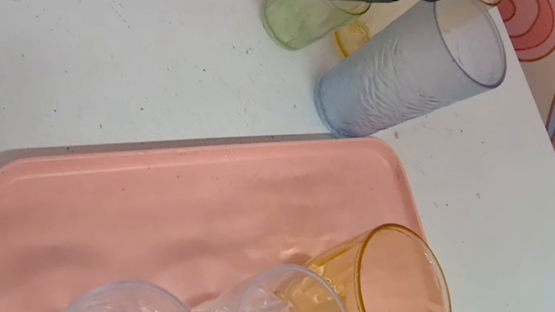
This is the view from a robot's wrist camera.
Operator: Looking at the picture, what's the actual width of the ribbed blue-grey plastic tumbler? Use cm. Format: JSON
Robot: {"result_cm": 7}
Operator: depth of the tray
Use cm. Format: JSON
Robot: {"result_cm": 36}
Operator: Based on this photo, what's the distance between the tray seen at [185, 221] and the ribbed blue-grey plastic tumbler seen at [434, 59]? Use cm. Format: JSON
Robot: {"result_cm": 21}
